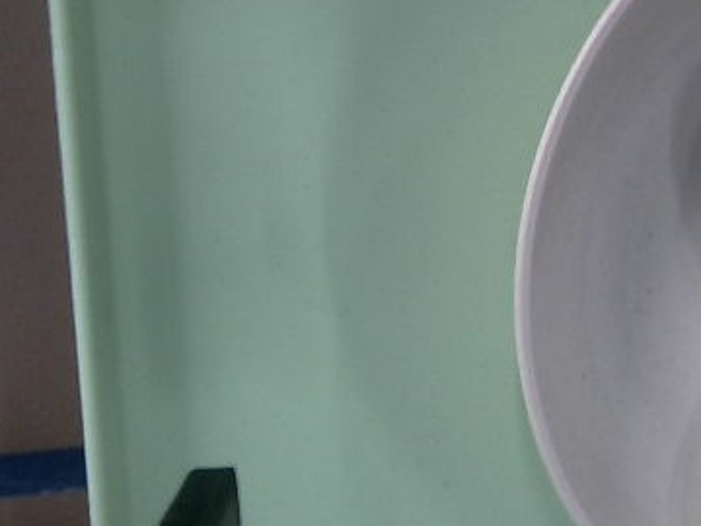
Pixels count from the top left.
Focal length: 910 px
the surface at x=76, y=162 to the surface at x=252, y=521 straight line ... 0.09 m
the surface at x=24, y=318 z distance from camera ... 0.20 m
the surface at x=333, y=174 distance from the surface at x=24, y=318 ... 0.07 m
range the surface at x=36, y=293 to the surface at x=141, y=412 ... 0.03 m
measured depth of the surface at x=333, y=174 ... 0.20 m
